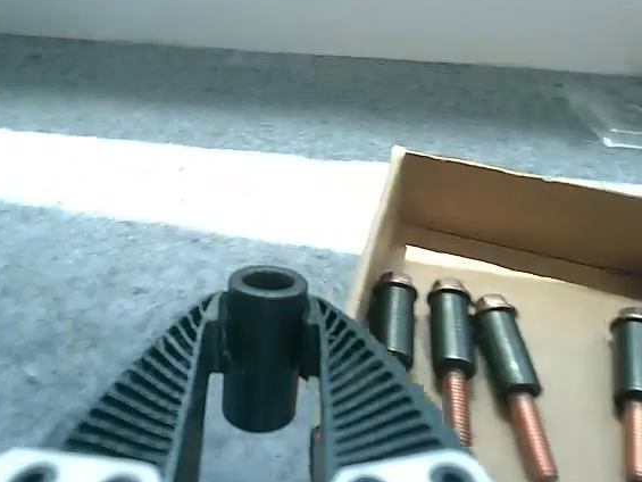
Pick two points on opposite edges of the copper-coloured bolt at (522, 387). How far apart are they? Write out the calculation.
Physical size ≈ 1.6 cm
Endpoints: (498, 395), (539, 382)
Apparent size = sqrt((539 - 498)^2 + (395 - 382)^2) = 43 px
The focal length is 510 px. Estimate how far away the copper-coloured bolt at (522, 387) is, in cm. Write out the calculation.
Distance = focal length * physical size / apparent size = 510 * 1.6 / 43 = 19.0 cm
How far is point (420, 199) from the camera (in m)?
0.272
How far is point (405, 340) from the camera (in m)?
0.213
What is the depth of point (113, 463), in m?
0.070
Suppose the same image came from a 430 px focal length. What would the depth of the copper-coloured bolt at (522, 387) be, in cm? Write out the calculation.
Distance = focal length * physical size / apparent size = 430 * 1.6 / 43 = 16.0 cm
